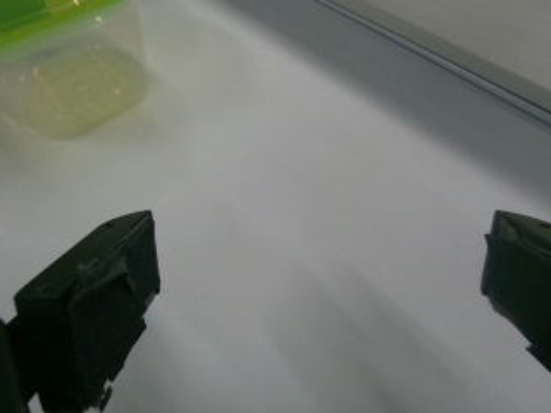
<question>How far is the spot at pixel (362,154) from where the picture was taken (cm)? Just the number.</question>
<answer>17.6</answer>
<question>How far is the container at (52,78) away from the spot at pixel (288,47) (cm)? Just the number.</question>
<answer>13.8</answer>
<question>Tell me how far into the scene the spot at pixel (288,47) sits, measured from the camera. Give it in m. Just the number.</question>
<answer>0.222</answer>
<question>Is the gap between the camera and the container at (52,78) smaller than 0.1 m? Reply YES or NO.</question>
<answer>NO</answer>
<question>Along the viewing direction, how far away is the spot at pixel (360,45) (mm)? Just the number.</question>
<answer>218</answer>
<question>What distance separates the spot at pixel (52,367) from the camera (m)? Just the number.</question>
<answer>0.062</answer>
